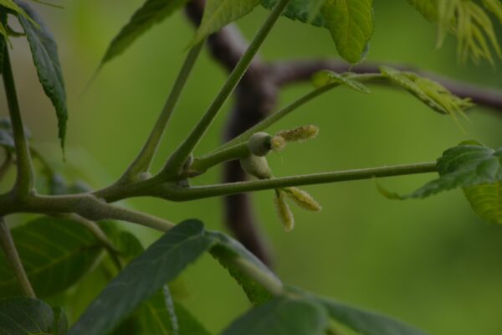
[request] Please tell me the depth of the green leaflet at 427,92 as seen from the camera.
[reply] 276 millimetres.
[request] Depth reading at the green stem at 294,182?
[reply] Somewhere near 244 millimetres.
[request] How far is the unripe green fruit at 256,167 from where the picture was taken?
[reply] Somewhere near 252 millimetres.
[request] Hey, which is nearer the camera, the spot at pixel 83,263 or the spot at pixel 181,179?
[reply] Looks like the spot at pixel 181,179.
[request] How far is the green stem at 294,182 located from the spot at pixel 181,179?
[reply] approx 25 millimetres
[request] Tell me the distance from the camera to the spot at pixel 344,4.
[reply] I'd estimate 253 millimetres.
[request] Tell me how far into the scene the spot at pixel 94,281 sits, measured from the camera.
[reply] Approximately 332 millimetres.
